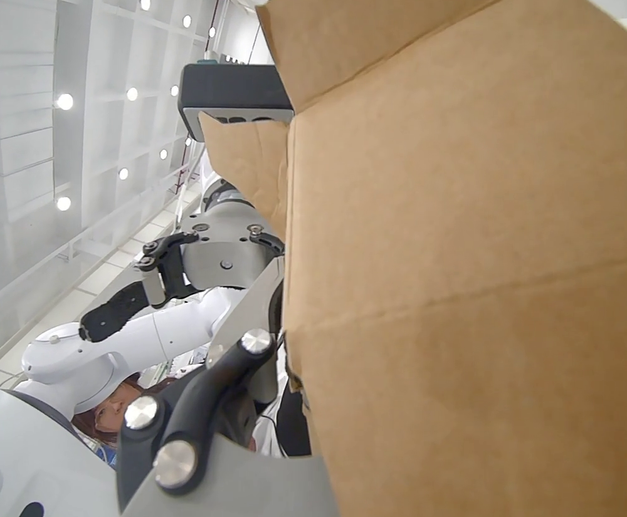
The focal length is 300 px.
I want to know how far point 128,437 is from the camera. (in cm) 6.5
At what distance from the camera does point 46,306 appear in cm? 447.8
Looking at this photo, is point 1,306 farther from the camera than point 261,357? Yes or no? yes
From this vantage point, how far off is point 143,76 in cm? 497.7
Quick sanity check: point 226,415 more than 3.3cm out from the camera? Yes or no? yes
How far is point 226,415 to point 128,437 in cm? 2.2
